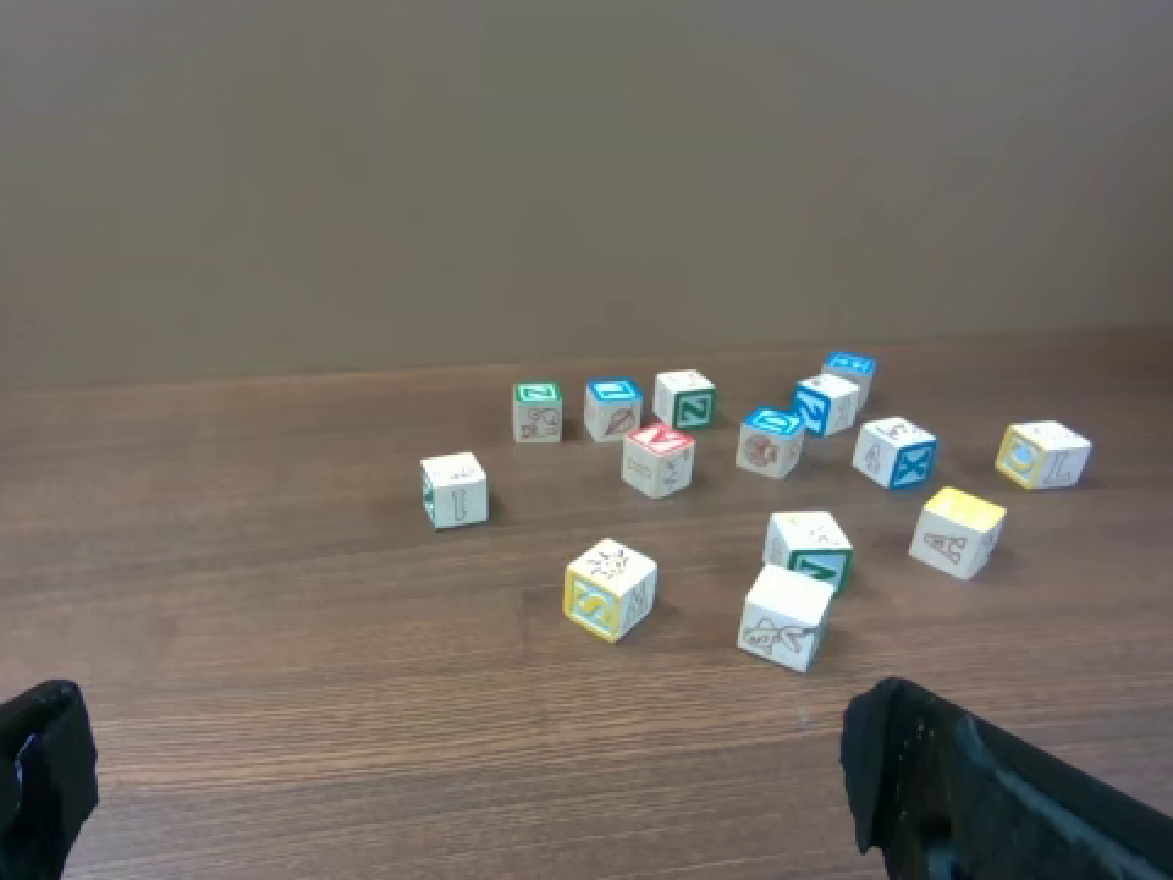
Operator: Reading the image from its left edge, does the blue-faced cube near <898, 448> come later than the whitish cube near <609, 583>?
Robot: Yes.
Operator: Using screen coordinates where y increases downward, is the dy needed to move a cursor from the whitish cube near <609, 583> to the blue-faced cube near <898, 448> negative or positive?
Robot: Negative.
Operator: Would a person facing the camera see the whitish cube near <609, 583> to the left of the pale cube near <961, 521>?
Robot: No.
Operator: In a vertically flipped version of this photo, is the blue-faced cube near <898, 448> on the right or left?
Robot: Right.
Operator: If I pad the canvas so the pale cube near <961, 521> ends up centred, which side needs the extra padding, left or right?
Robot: Right.
